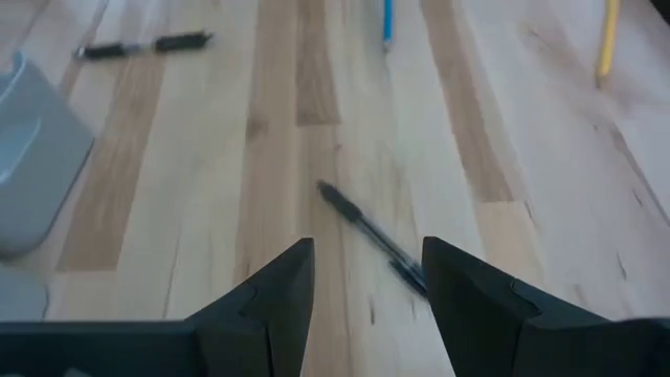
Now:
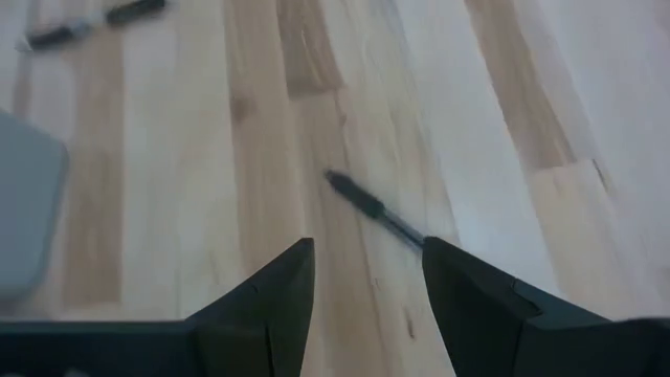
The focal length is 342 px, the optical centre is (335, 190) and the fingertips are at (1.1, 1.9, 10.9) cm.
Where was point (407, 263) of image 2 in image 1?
[377, 261]
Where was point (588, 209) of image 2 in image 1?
[520, 236]
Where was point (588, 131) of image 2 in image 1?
[522, 179]
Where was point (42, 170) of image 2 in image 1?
[72, 149]
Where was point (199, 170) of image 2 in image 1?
[210, 172]
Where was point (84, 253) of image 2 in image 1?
[90, 225]
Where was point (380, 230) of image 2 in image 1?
[357, 233]
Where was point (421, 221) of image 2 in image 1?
[391, 230]
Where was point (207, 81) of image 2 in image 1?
[230, 104]
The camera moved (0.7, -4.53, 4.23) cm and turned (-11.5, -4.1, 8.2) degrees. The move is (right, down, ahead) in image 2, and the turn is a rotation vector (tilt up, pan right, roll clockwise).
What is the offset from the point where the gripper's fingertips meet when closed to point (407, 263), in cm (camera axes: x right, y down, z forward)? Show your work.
In image 1: (377, 261)
Lens distortion: small
Without the rotation = (377, 261) rotated by (11.5, 4.1, -8.2) degrees = (406, 184)
Parallax in y = 184 - 263 = -79 px
Pixels from centre = 184 - 190 = -6 px
Depth = (focal length * move down - pixels from centre * move ahead) / parallax = (342 * (-4.53) - (-6) * 4.23) / (-79) = (-1549.26 - (-25.38)) / (-79) = -1523.88 / (-79) = 19.3 cm
Right of the camera = (x - centre x) * depth / focal length = (407 - 335) * 19.3 / 342 = 4.1 cm
Down from the camera = (y - centre y) * depth / focal length = (263 - 190) * 19.3 / 342 = 4.1 cm
Offset = (right, down, depth) - fingertips = (4.1, 4.1, 19.3) - (1.1, 1.9, 10.9) = (3.0, 2.2, 8.4) cm
Between the fingers? no
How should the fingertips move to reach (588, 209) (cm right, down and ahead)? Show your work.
In image 1: (520, 236)
Lens distortion: small
Without the rotation = (520, 236) rotated by (11.5, 4.1, -8.2) degrees = (553, 138)
Parallax in y = 138 - 209 = -71 px
Pixels from centre = 138 - 190 = -52 px
Depth = (focal length * move down - pixels from centre * move ahead) / parallax = (342 * (-4.53) - (-52) * 4.23) / (-71) = (-1549.26 - (-219.96)) / (-71) = -1329.3 / (-71) = 18.7 cm
Right of the camera ~ 14.1 cm
Down from the camera ~ 1.1 cm
Offset = (right, down, depth) - fingertips = (14.1, 1.1, 18.7) - (1.1, 1.9, 10.9) = (13.0, -0.8, 7.8) cm
Between the fingers? no
